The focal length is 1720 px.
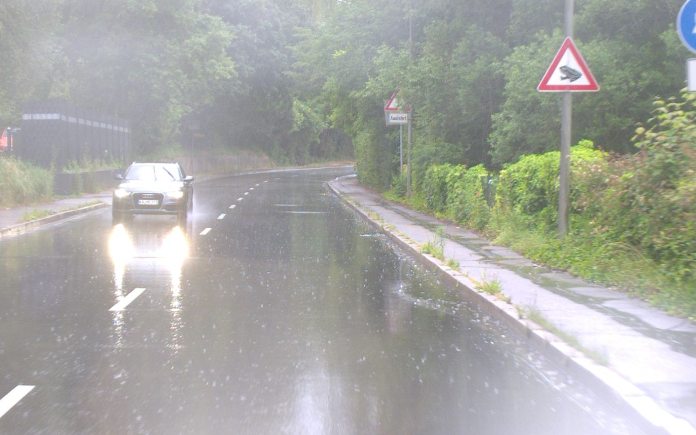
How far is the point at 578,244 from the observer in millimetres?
22895

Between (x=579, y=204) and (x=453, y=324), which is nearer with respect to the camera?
(x=579, y=204)

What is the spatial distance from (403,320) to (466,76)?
10194 mm

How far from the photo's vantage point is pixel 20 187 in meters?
44.9

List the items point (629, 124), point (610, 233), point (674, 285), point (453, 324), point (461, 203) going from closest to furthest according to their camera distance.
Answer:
point (674, 285), point (610, 233), point (629, 124), point (461, 203), point (453, 324)

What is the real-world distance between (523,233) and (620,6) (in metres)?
10.9

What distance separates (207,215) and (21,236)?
1243 cm

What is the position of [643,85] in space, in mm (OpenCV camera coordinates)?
(6739, -2996, 39369)

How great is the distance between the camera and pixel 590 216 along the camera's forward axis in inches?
972

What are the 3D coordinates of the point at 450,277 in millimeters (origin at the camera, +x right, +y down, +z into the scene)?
(1395, 816, 23568)

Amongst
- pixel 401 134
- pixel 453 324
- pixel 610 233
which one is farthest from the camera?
pixel 401 134

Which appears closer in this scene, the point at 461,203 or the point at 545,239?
the point at 545,239

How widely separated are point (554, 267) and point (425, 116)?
29765 millimetres

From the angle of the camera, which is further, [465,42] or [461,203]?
[465,42]

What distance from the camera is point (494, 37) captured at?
43.9 m

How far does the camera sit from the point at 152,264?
4324cm

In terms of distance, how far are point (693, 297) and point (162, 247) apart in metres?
28.0

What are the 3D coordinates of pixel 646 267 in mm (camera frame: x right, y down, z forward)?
(3278, 553, 19012)

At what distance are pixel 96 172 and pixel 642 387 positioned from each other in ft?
164

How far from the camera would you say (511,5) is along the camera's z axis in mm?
51342

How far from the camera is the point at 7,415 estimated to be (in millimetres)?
10418

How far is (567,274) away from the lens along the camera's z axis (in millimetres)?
22634

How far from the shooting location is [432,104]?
50893 mm
